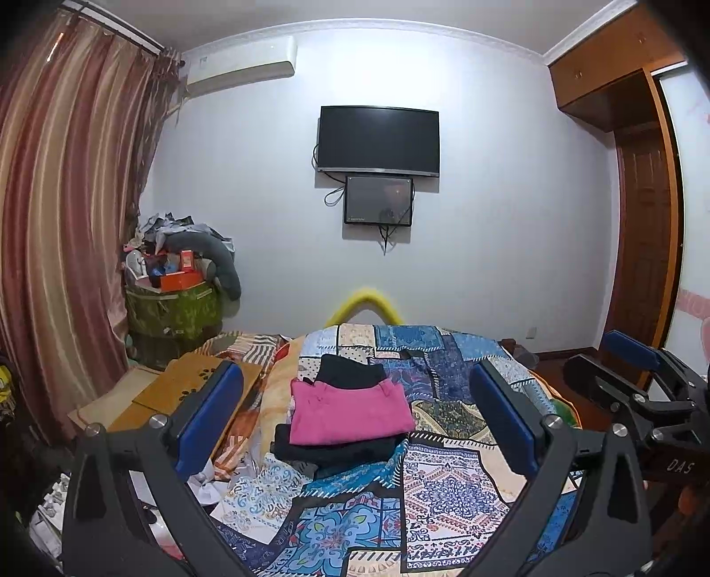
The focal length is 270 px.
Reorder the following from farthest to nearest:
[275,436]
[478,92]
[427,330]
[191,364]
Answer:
[478,92] → [427,330] → [191,364] → [275,436]

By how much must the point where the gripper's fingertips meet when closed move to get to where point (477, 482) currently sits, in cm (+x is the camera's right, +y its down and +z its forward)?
(21.8, 32.0, 22.9)

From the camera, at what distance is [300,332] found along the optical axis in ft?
5.893

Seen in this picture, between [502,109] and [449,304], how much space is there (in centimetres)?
143.9

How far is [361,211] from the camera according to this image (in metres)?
1.539

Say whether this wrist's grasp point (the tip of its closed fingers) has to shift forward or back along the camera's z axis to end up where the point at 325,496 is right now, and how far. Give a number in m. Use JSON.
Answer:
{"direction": "forward", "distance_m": 0.237}

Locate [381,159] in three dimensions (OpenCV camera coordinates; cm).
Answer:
(14.7, -73.4, 147.2)

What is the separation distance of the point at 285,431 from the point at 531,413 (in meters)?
0.538

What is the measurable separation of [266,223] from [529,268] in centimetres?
181.4

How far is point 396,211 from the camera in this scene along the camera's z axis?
153.2 centimetres

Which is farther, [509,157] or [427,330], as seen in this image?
[509,157]

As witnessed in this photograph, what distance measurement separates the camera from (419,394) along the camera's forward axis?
67.2 cm

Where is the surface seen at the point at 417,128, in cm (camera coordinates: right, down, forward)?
(36.5, -94.3, 142.1)

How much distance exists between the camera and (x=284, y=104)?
1.469 meters

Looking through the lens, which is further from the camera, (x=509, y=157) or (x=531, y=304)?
(x=531, y=304)

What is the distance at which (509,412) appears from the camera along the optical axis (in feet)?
0.257

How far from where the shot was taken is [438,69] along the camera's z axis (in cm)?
136.6

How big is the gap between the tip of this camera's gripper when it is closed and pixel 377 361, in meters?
0.775

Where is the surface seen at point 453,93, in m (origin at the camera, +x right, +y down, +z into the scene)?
(0.643, -1.278, 1.405)

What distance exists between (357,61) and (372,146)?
2.296 ft

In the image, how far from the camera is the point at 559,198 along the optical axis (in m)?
1.519

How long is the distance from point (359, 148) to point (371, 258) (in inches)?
26.64

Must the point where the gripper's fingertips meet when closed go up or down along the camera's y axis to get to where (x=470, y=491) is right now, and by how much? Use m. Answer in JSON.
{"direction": "down", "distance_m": 0.314}

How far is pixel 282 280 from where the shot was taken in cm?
172.3

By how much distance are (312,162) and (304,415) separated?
147.3 cm

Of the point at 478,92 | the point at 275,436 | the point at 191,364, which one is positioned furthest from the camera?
the point at 478,92

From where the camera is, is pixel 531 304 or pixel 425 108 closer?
pixel 425 108
